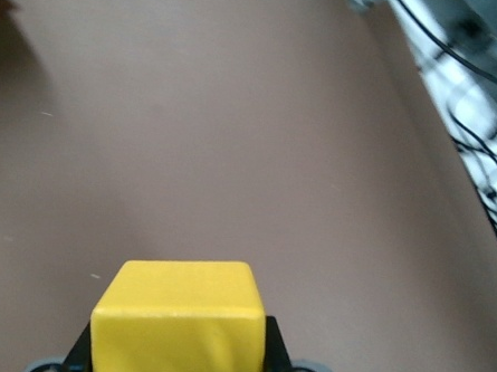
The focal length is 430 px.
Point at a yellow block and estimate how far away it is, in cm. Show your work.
Location: (180, 325)
Edges: (93, 354), (263, 354)
Apparent size = 263 - 93 = 170 px
True size ≈ 4.9 cm
Distance = focal length · true size / apparent size = 430 · 4.9 / 170 = 12.4 cm
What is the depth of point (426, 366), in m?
0.562
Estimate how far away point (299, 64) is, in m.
0.506
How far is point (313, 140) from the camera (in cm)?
51.5
